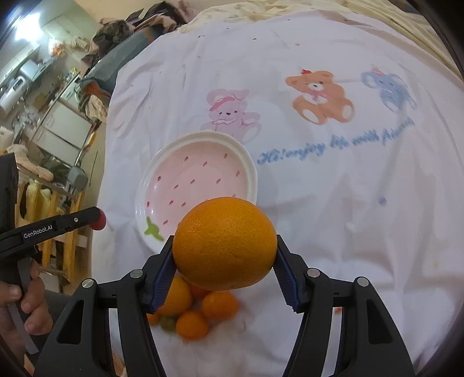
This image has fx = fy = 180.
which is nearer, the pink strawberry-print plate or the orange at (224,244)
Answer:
The orange.
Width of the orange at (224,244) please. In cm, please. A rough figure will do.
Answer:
6 cm.
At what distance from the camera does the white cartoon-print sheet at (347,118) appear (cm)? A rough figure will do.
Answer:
21 cm.
